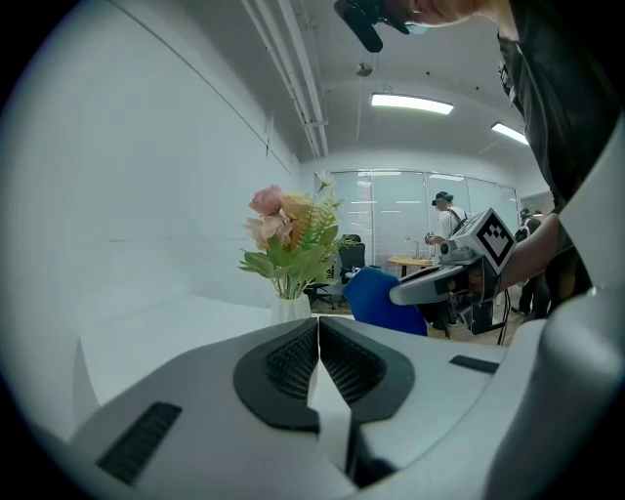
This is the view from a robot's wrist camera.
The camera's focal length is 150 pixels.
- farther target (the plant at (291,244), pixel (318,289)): Pixel (318,289).
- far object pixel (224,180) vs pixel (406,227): Pixel (406,227).
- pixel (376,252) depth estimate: 2.55 metres.
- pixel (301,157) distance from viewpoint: 2.73 metres.
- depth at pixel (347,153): 2.57 metres.
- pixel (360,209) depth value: 2.59 metres.
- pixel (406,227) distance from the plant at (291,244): 2.85 metres.
